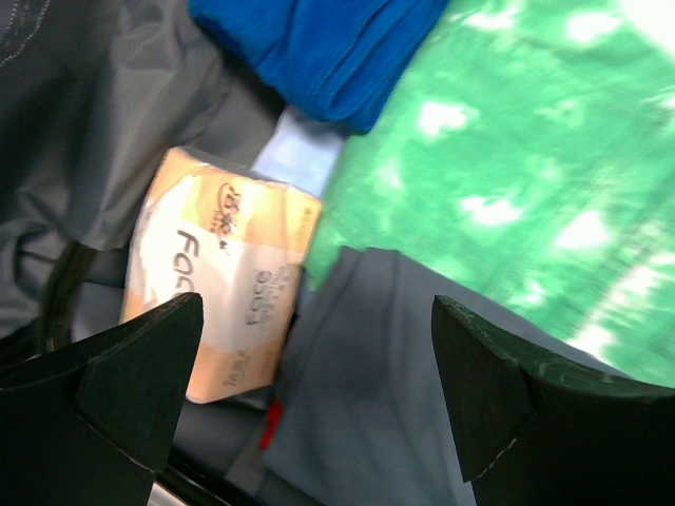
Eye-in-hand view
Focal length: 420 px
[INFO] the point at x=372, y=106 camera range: 23.3 centimeters
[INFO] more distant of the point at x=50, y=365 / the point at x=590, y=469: The point at x=50, y=365
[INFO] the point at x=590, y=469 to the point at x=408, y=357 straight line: 17.3 centimeters
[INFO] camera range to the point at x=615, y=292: 23.3 centimeters
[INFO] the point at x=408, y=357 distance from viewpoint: 23.1 centimeters
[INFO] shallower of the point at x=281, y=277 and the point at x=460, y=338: The point at x=460, y=338
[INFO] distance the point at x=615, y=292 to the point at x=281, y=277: 19.2 centimeters
